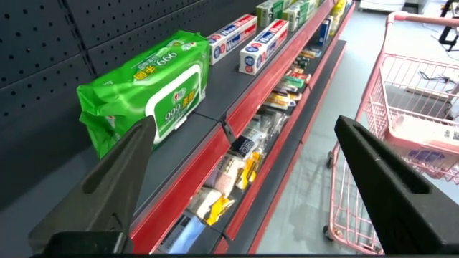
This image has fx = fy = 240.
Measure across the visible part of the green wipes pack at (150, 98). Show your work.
Physical size ≈ 18.9 cm
Opposite edges: (89, 132), (208, 67)
Apparent size = √((208 − 89)² + (132 − 67)²) = 136 px
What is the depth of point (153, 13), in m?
0.604
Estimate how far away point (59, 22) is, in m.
0.430
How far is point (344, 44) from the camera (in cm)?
213.9
